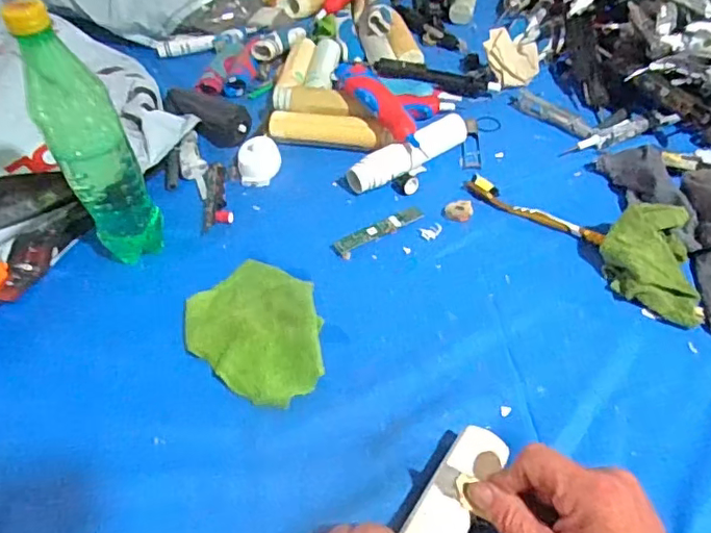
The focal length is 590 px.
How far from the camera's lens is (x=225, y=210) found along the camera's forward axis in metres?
0.596

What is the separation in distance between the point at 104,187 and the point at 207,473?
25.4 cm

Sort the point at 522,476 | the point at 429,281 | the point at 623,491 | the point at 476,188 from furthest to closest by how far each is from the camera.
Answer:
the point at 476,188 > the point at 429,281 > the point at 522,476 > the point at 623,491

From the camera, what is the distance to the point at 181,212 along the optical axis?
0.611 meters

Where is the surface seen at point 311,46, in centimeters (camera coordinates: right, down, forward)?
(-5.8, -29.3, 77.9)

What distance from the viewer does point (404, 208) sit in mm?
584

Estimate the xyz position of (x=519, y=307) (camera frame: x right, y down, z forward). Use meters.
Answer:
(0.138, 0.035, 0.492)

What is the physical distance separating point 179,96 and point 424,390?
1.677 feet

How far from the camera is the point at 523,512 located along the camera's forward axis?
0.325 m

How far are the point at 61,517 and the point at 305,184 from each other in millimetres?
374

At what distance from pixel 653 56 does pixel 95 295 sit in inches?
23.95

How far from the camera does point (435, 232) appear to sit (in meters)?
0.557

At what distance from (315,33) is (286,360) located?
532 mm

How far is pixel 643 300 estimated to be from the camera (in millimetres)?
472

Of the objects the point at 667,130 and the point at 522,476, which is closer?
the point at 522,476

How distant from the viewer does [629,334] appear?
462 millimetres

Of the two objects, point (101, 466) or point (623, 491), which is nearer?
point (623, 491)

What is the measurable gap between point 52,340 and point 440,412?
1.113 ft

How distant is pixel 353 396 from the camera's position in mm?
443

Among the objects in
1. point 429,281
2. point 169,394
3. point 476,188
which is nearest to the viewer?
point 169,394

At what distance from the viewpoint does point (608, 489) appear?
11.70 inches

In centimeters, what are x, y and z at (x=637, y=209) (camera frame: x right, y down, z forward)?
(23.6, -4.8, 49.0)

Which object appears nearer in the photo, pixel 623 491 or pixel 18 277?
pixel 623 491
